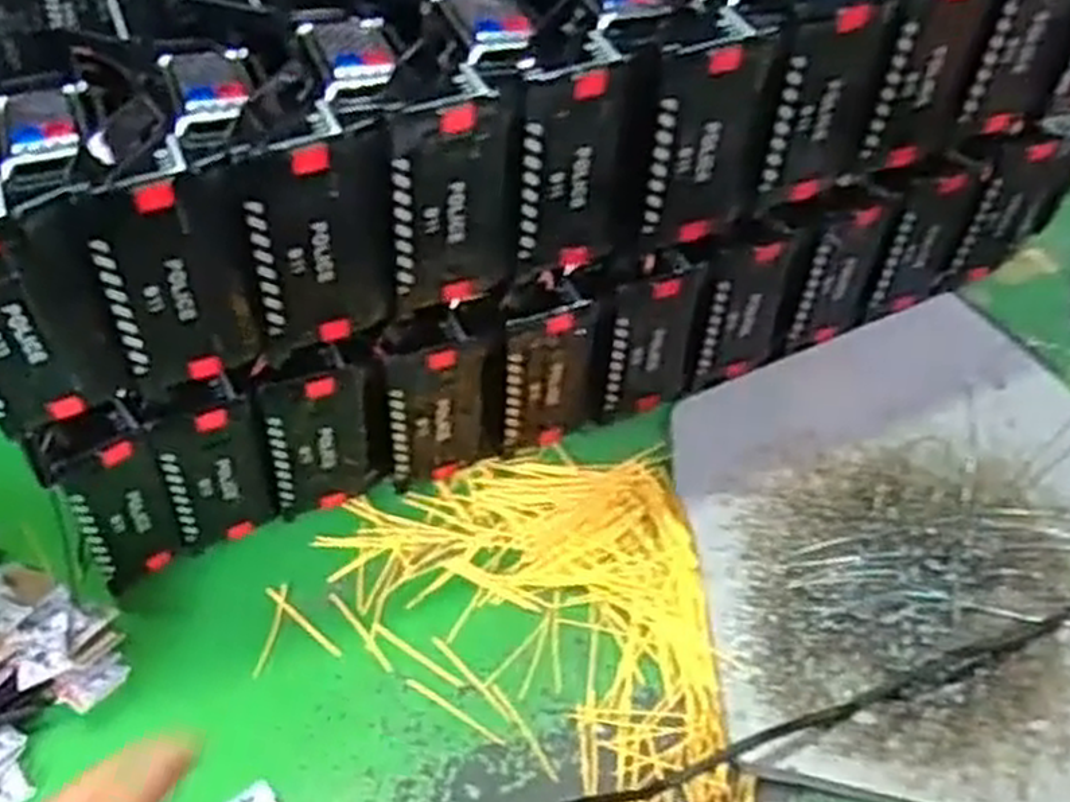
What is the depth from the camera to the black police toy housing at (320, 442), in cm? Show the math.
Edges: (313, 351), (313, 510)
Actual span across the line of sight ≈ 7.7 cm
Span in pixels = 510 − 351 = 159 px
Focal length ≈ 1070 px
Depth = focal length × actual span / span in pixels = 1070 × 7.7 / 159 = 51.8 cm
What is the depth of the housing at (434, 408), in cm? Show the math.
Edges: (434, 308), (434, 478)
Actual span across the line of sight ≈ 8.5 cm
Span in pixels = 478 − 308 = 170 px
Depth = focal length × actual span / span in pixels = 1070 × 8.5 / 170 = 53.5 cm
